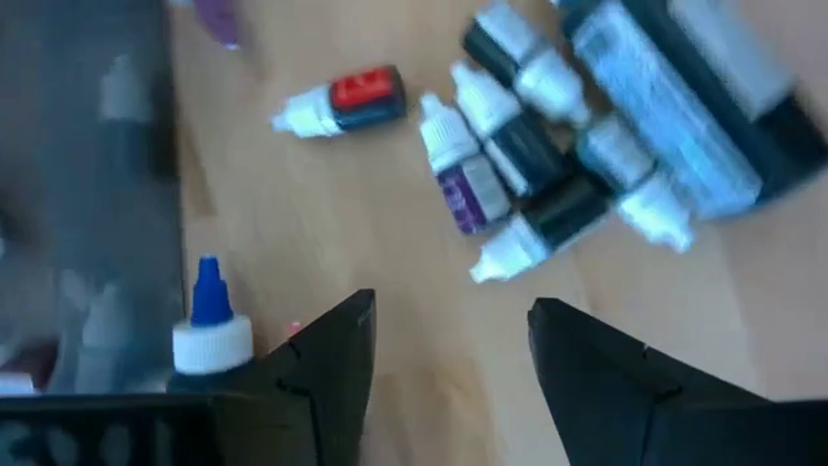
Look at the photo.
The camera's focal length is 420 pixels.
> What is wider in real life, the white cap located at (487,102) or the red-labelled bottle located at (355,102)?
The red-labelled bottle.
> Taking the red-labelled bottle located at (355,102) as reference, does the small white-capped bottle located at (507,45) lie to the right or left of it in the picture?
Right.
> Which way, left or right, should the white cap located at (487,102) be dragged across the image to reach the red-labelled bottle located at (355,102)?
Left.
